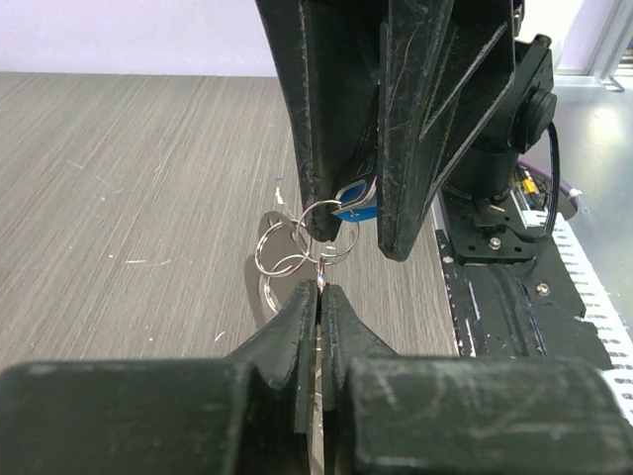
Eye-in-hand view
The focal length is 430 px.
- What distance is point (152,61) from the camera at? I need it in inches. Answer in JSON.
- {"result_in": 26.0}
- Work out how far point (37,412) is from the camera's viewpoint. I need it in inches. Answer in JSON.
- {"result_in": 1.2}
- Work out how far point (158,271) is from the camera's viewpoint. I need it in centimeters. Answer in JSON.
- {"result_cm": 36.5}
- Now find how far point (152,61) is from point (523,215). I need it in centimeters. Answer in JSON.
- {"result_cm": 57.3}
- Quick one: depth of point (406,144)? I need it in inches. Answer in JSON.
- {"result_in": 4.6}
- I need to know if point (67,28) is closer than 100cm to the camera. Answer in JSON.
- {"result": true}
